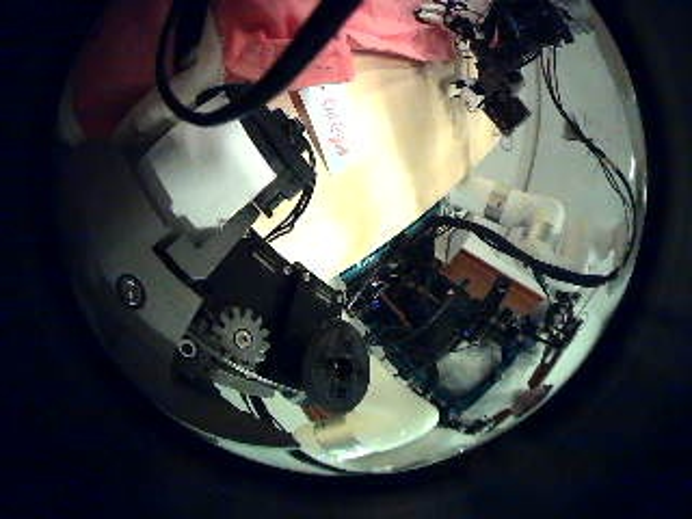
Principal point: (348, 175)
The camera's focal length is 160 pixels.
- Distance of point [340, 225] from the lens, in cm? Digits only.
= 20.1
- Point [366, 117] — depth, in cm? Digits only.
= 17.4
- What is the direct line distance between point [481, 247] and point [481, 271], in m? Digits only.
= 0.228
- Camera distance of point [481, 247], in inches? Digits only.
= 46.1
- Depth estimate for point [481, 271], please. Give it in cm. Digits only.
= 103.7
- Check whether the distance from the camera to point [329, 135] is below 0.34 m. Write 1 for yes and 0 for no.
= 1
